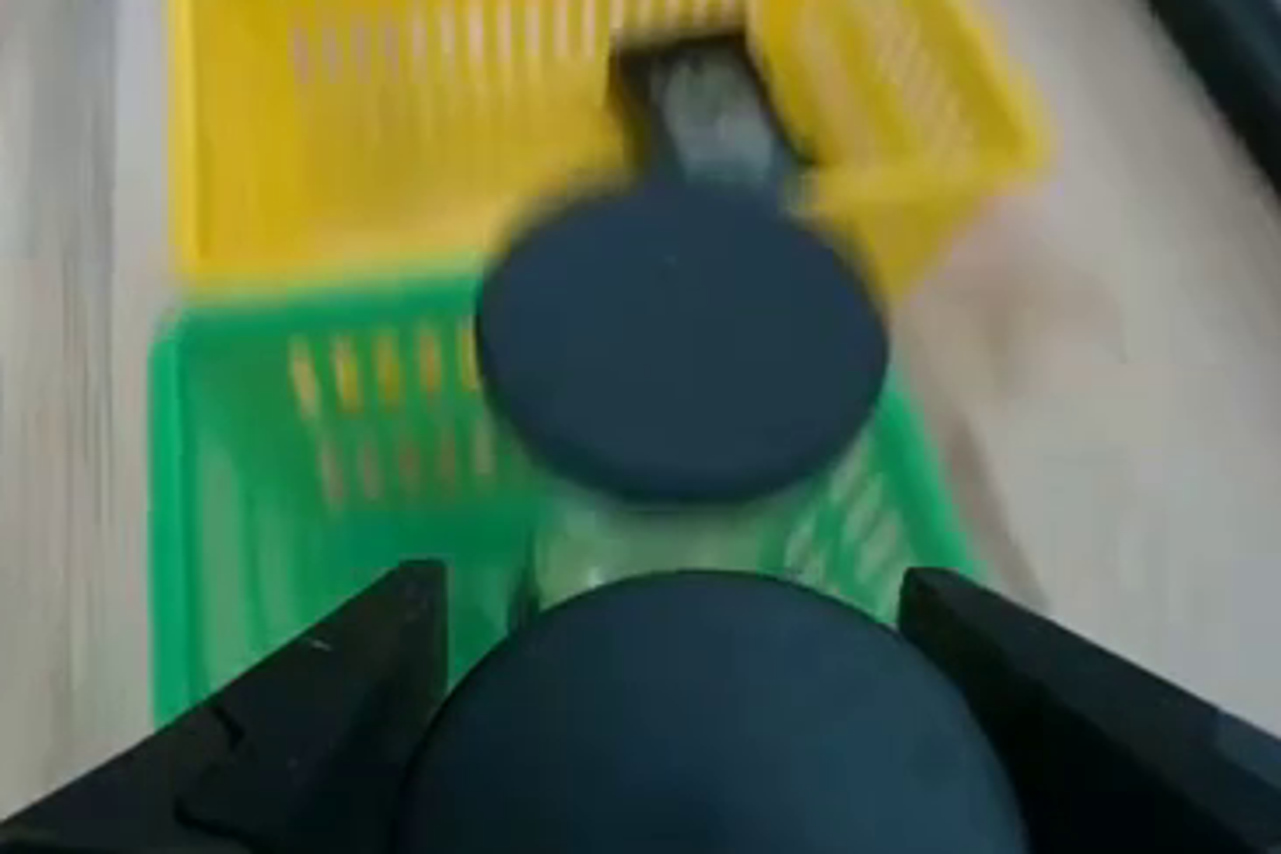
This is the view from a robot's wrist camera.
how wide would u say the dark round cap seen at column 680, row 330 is About 4.4 cm.
